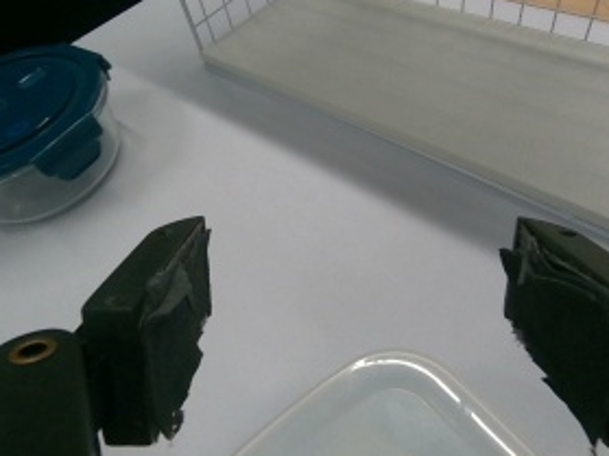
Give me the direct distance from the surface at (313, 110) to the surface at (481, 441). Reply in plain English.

They're about 26.6 cm apart.

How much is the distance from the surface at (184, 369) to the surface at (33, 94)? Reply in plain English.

Looks like 32.8 cm.

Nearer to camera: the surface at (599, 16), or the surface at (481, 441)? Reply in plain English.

That's the surface at (481, 441).

